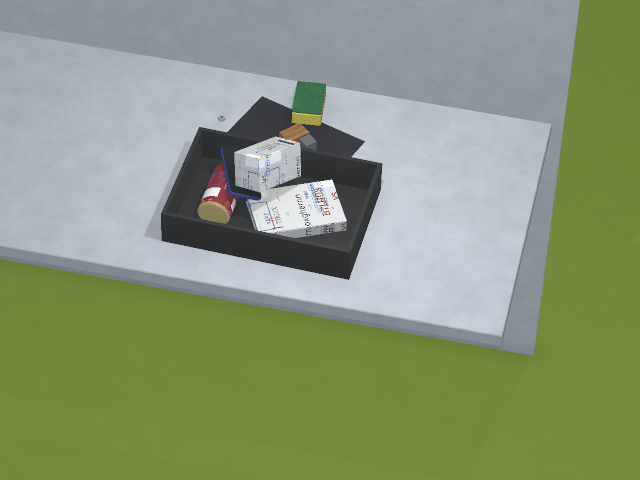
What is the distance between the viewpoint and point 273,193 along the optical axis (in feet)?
16.21

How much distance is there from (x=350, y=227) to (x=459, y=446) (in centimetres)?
101.6

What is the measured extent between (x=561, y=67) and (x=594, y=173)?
3.721ft

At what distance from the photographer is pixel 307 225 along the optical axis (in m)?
4.88

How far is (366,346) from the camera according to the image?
597.1 centimetres

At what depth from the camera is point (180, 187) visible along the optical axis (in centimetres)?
490.9

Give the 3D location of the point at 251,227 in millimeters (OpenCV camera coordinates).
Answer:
(-135, -25, 4908)

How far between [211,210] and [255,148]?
14.9cm

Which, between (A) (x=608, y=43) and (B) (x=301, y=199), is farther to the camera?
(A) (x=608, y=43)

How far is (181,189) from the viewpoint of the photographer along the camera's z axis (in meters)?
4.92

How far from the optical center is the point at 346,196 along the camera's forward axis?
4.98 metres

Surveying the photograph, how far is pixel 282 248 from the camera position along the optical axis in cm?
480.5

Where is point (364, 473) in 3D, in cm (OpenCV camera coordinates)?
(10.2, 53.5, 569.4)

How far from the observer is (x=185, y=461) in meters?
5.71

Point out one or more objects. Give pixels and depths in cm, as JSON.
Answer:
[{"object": "book", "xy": [298, 210], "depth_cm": 491.0}, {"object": "block", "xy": [294, 132], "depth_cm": 507.7}]

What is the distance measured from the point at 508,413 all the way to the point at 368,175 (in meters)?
1.08

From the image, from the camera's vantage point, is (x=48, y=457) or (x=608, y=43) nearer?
(x=48, y=457)

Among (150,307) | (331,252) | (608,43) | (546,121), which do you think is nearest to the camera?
(331,252)
